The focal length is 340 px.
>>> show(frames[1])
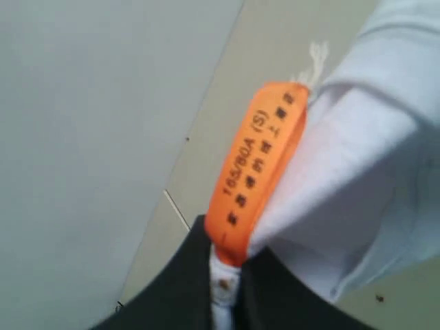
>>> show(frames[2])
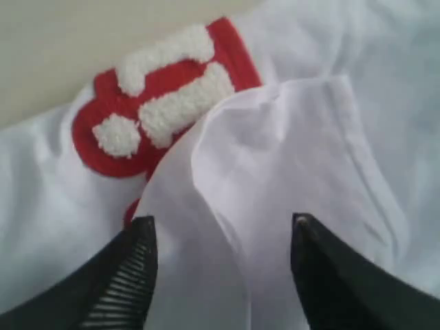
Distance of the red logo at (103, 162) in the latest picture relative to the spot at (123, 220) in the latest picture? About 3.0 cm
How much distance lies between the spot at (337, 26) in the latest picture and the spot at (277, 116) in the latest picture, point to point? About 6.3 cm
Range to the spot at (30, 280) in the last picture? About 15.9 cm
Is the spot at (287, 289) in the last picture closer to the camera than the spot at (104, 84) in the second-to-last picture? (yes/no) Yes
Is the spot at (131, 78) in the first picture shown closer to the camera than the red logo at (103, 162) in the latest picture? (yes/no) No
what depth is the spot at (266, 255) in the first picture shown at About 8.7 cm
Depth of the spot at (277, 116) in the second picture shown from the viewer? About 16.7 cm
